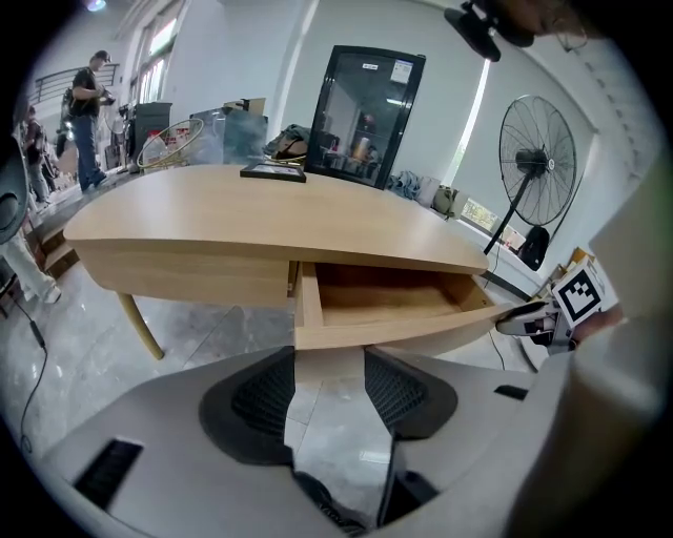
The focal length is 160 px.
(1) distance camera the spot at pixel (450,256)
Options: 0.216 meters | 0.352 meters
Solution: 0.216 meters
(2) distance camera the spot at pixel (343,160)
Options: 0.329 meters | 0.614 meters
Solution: 0.614 meters
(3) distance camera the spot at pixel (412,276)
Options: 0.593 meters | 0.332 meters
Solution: 0.332 meters
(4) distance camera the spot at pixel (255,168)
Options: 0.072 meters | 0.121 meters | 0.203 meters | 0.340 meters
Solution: 0.340 meters
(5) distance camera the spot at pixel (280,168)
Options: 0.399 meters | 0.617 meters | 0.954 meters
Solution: 0.399 meters
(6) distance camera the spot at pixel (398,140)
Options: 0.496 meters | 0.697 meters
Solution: 0.496 meters
